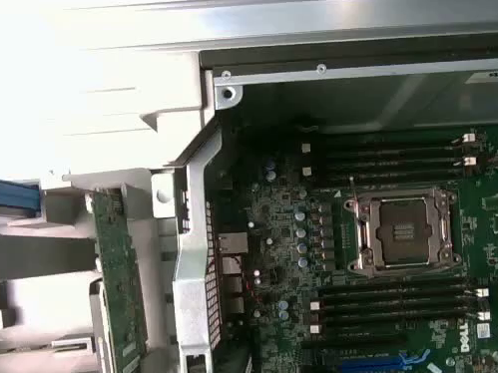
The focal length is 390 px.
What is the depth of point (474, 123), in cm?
34.9
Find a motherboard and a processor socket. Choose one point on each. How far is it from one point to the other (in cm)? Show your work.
Motherboard: at (388, 259), depth: about 35.2 cm
Processor socket: at (404, 236), depth: about 35.2 cm
Gap across the image: about 2.5 cm
Depth gap = 35.2 - 35.2 = 0.0 cm
Total distance = sqrt(gap across the image^2 + depth gap^2) = sqrt(2.5^2 + 0.0^2) = 2.5 cm
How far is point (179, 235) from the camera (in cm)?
22.0
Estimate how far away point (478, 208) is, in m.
0.356
